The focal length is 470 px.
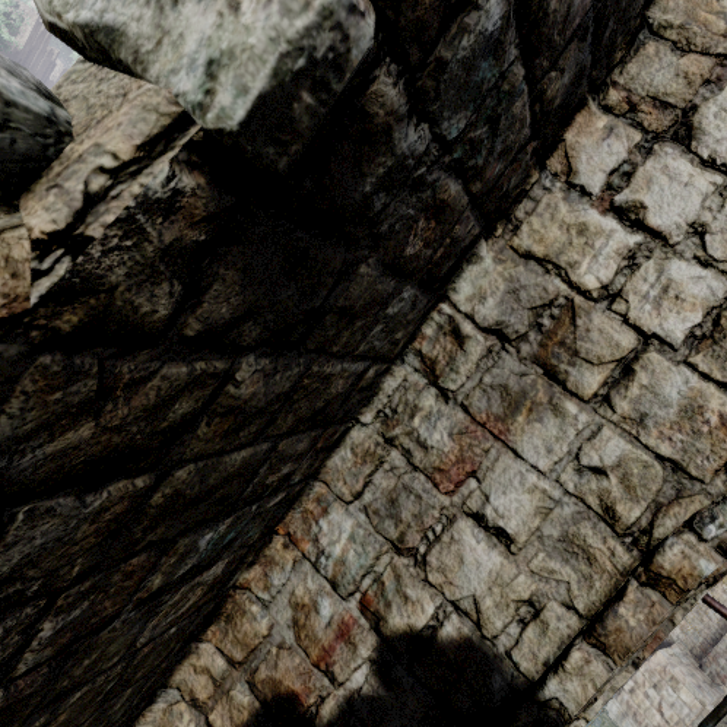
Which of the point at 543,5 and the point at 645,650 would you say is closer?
the point at 543,5

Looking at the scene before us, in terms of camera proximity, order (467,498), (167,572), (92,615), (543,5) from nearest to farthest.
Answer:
(543,5), (92,615), (167,572), (467,498)

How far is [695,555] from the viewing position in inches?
79.3

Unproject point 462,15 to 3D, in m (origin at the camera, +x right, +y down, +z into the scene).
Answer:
(0.24, -0.85, 1.06)

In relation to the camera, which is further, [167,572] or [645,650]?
[645,650]

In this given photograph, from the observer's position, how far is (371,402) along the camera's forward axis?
260 centimetres

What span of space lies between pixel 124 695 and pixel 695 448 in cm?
305

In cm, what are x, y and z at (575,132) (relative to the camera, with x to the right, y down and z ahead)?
(108, -117, 221)

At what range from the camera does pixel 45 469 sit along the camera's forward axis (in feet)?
3.44

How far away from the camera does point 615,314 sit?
216 centimetres

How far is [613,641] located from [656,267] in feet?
5.67

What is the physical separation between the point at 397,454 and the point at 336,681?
129 centimetres

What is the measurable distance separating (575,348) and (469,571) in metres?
1.25

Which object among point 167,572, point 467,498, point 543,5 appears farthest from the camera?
point 467,498

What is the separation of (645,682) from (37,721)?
76.8ft

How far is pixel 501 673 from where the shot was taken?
2.38 metres

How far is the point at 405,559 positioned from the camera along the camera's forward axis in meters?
2.58

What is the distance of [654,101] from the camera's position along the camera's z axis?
81.7 inches

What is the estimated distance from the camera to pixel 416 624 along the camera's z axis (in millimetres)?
2549

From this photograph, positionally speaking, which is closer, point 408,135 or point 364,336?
point 408,135

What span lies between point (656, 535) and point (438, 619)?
1.15 meters

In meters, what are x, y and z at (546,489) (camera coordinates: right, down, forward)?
(0.91, 0.61, 2.29)

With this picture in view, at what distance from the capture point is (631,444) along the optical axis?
7.01 feet
